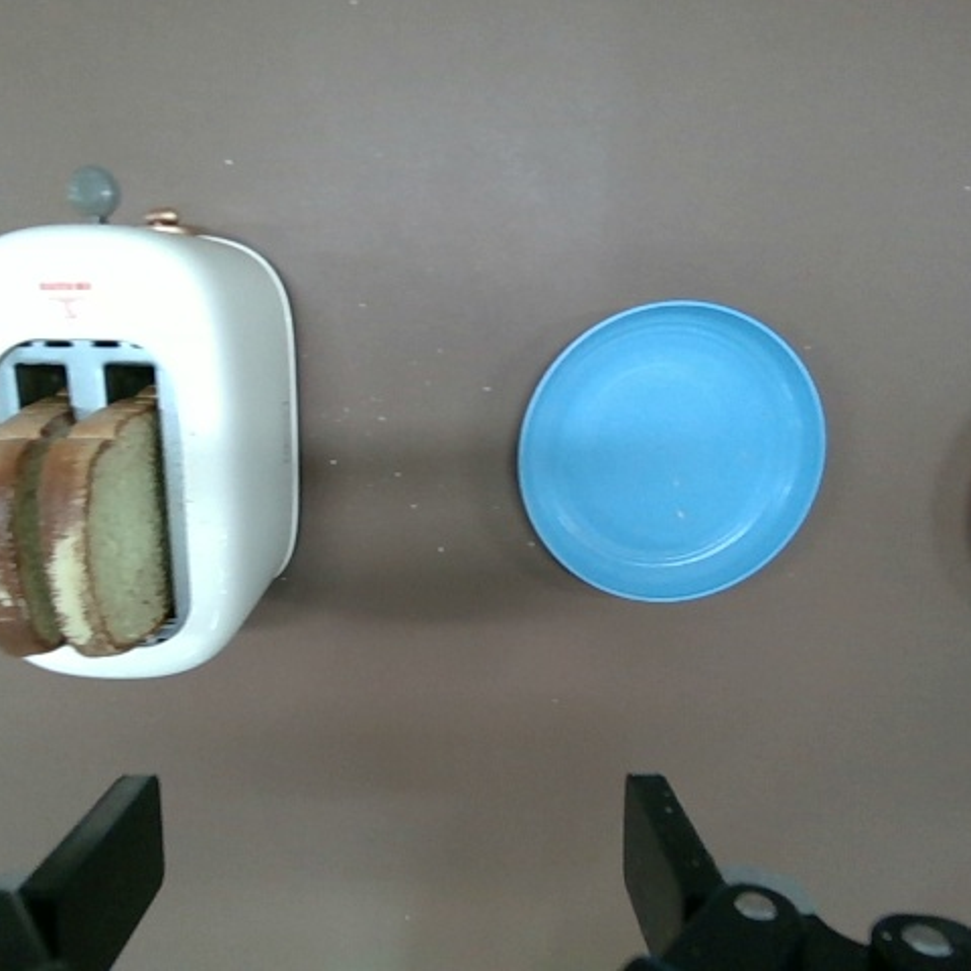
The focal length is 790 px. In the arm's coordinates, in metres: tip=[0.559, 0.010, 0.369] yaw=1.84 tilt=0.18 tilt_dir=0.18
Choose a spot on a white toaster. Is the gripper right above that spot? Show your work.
White toaster: at (236, 444)
Spot straight below the gripper: (437, 434)
Gap right in the image ≈ -0.094 m
Gap up in the image ≈ 0.026 m
Image right, in the arm's axes = (cos(yaw), sin(yaw)) = (cos(1.84), sin(1.84)) = (-0.266, 0.964)
Image up, in the arm's axes = (-sin(yaw), cos(yaw)) = (-0.964, -0.266)
Move = gap right × image right + gap up × image up = -0.094 × (-0.266, 0.964) + 0.026 × (-0.964, -0.266) = (0.000, -0.098) m
New position = tip + move = (0.559, 0.010) + (0.000, -0.098) = (0.559, -0.088) m
Length of the move = √(0.000² + (-0.098)²) = 0.098 m
Lined up (within 0.02 m)? 0.098 ≥ 0.02, so no
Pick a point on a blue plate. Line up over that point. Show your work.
Blue plate: at (674, 449)
Spot straight below the gripper: (437, 434)
Gap right in the image ≈ 0.158 m
Gap up in the image ≈ -0.011 m
Image right, in the arm's axes = (cos(yaw), sin(yaw)) = (cos(1.84), sin(1.84)) = (-0.266, 0.964)
Image up, in the arm's axes = (-sin(yaw), cos(yaw)) = (-0.964, -0.266)
Move = gap right × image right + gap up × image up = 0.158 × (-0.266, 0.964) + (-0.011) × (-0.964, -0.266) = (-0.031, 0.155) m
New position = tip + move = (0.559, 0.010) + (-0.031, 0.155) = (0.528, 0.165) m
Length of the move = √((-0.031)² + 0.155²) = 0.158 m
Lined up before the move (within 0.02 m)? 0.158 ≥ 0.02, so no
